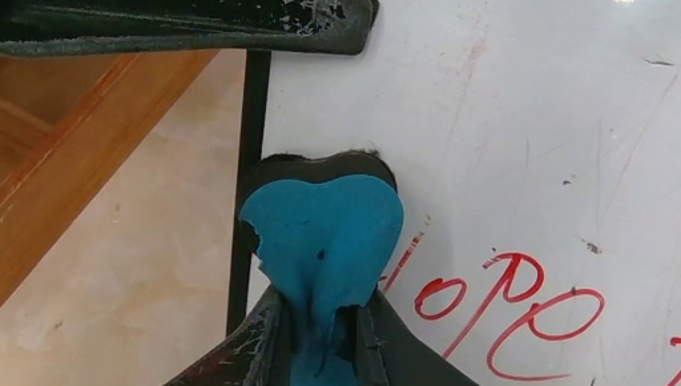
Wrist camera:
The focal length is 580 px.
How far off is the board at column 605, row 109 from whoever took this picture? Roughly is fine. 127 mm
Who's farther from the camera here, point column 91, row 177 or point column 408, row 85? point column 91, row 177
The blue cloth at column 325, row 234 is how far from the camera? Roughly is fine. 121 mm
